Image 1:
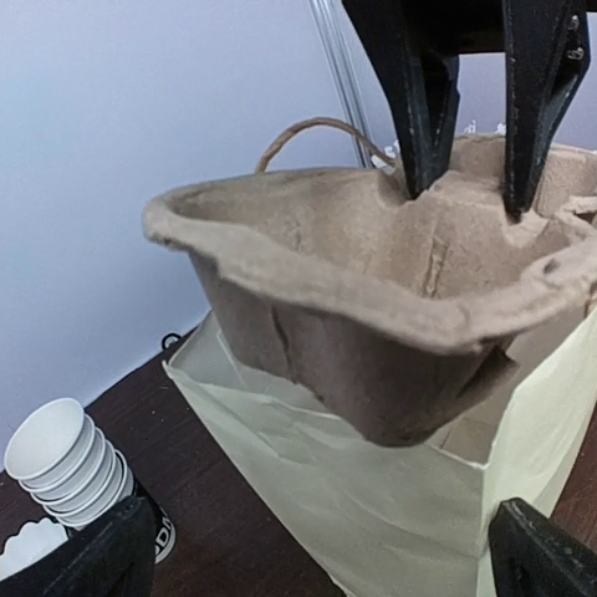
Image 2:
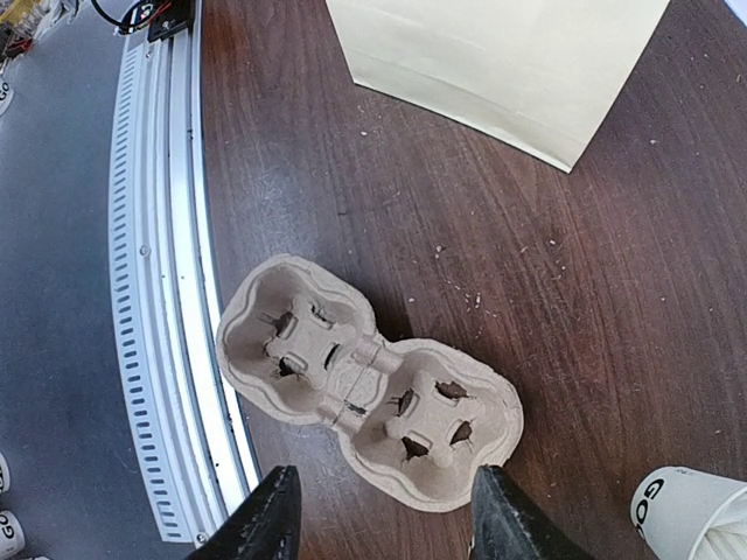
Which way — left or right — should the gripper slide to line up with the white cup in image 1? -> left
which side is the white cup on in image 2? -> right
